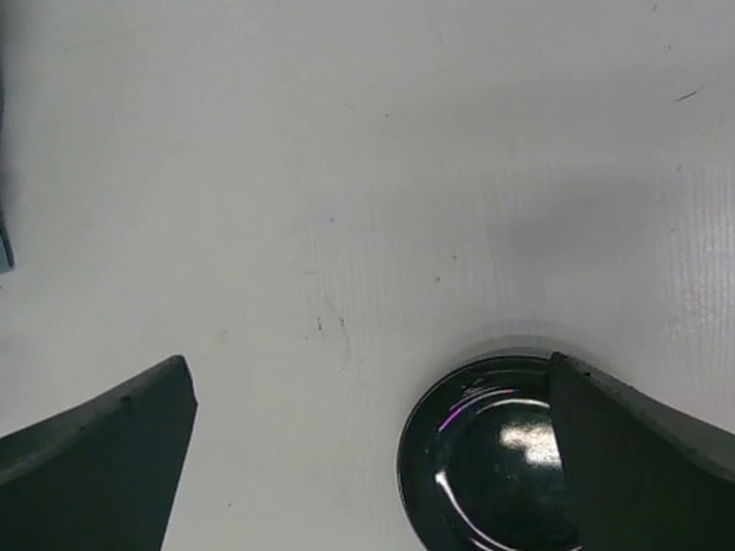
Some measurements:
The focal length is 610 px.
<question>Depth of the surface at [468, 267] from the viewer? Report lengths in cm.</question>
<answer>35.1</answer>
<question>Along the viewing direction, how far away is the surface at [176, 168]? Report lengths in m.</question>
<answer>0.427</answer>
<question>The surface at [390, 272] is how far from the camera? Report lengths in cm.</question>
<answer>37.1</answer>
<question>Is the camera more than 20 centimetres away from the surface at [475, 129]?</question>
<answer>yes</answer>
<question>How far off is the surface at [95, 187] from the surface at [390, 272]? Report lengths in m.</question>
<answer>0.242</answer>
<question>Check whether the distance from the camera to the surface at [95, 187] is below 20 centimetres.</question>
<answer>no</answer>
